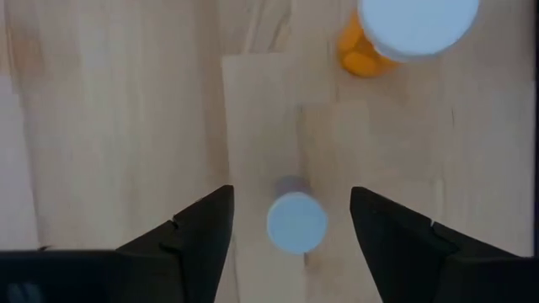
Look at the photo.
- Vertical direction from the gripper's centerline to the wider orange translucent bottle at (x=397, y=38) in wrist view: up
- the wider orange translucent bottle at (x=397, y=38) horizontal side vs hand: right
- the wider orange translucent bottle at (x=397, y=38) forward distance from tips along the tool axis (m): 0.02
